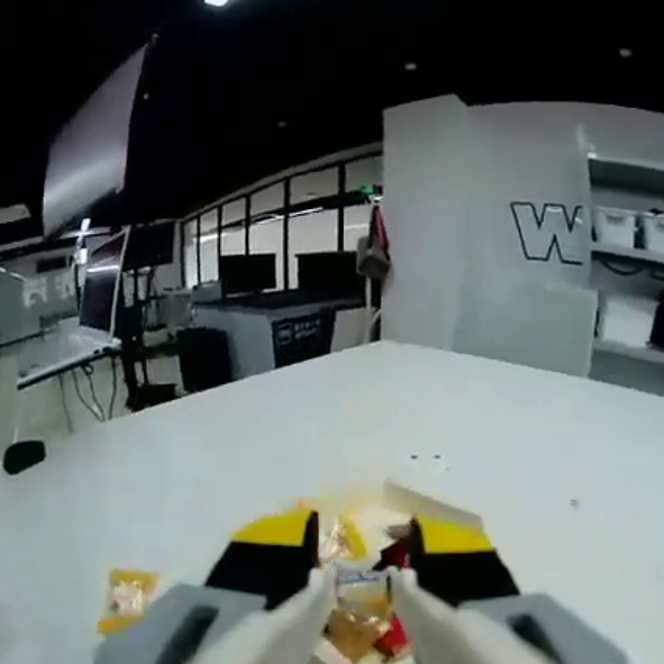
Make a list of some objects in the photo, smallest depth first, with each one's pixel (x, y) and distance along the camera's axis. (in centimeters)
black computer monitor: [100, 299], 57.5 cm
white storage bin: [614, 225], 131.5 cm
white storage bin: [624, 319], 151.1 cm
black computer monitor: [149, 246], 195.8 cm
black office chair: [203, 353], 240.7 cm
black computer monitor: [246, 274], 268.7 cm
black computer monitor: [325, 274], 349.1 cm

